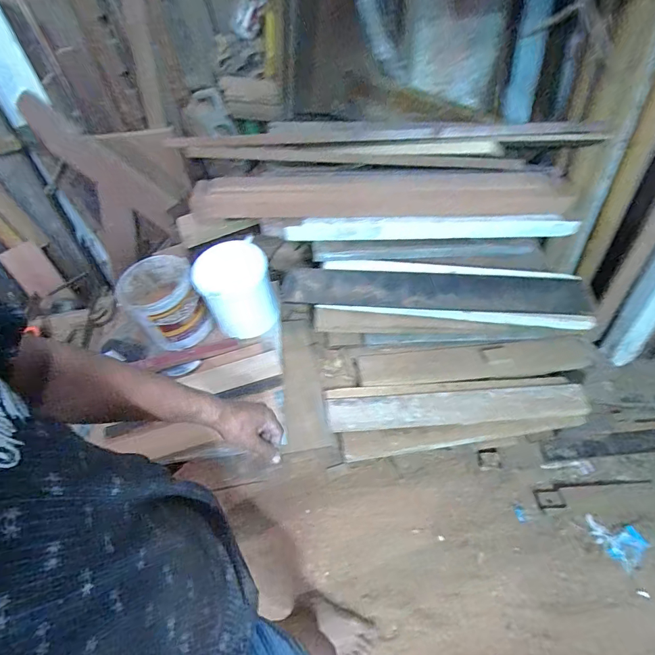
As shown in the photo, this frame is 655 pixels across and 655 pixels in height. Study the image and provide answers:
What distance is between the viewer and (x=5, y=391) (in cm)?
23.9

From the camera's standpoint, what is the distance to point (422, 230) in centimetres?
100.4

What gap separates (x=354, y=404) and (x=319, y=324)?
22.8 centimetres

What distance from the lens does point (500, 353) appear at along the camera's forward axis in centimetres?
109.1

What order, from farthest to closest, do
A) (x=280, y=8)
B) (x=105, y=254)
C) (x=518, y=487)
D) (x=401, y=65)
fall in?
(x=105, y=254)
(x=518, y=487)
(x=280, y=8)
(x=401, y=65)

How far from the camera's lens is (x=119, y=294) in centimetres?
104.7

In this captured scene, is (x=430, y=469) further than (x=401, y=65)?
Yes

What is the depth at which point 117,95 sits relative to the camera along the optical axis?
1.38 meters

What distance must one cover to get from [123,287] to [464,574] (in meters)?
1.31

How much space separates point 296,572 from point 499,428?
765 millimetres

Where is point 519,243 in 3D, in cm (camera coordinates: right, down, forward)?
(51.1, -22.5, 104.3)

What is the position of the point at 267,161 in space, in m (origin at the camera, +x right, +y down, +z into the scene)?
(-0.158, -0.429, 0.988)

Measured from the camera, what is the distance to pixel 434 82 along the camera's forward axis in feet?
3.16

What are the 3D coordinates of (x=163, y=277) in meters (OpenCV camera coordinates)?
(-0.452, -0.138, 1.044)

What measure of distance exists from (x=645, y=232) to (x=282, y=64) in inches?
47.58

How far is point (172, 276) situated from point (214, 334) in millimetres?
201

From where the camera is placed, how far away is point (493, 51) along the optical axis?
92.3 cm

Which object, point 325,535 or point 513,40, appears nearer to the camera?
point 513,40

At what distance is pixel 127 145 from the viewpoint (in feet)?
4.24

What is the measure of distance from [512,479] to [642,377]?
0.65m

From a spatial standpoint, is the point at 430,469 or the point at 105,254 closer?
the point at 430,469

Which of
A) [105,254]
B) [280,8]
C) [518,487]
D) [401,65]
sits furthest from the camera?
[105,254]

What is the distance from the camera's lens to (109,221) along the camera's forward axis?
1.50 metres
